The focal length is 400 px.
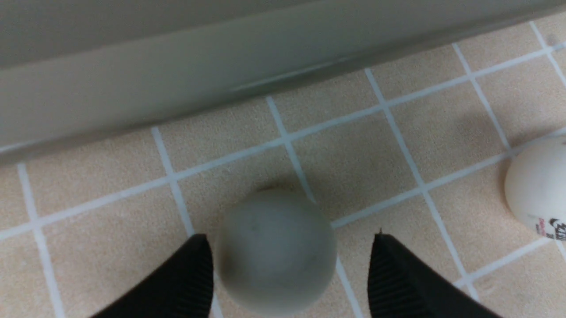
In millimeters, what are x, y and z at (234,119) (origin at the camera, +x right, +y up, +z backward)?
(-19, 17, -154)

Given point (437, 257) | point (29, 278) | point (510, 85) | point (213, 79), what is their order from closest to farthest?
point (213, 79) → point (29, 278) → point (437, 257) → point (510, 85)

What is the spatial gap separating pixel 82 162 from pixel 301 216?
81 mm

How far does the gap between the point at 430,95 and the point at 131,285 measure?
0.460 feet

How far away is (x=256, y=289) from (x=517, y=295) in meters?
0.11

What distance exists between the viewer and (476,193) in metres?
0.17

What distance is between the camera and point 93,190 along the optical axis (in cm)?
13.8

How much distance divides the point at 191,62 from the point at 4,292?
11.3cm

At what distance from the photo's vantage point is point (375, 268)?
0.11 m

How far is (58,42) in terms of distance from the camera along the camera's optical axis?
5.72 inches

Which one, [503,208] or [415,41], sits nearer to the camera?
[415,41]

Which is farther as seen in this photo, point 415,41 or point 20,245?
point 20,245

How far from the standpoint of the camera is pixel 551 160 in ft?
0.47

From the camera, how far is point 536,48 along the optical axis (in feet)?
0.63

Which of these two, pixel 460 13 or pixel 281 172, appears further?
pixel 281 172

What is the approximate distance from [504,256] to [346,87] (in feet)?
0.31

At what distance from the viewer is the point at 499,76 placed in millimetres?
184

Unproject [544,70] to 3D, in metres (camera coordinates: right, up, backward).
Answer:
(0.123, 0.045, -0.191)

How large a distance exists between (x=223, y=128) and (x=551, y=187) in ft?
0.39

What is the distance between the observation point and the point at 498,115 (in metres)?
0.18

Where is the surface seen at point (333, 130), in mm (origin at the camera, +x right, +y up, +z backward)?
(20, 14, -161)

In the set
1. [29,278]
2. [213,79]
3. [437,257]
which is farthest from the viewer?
[437,257]

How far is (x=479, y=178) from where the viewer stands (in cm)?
16.8
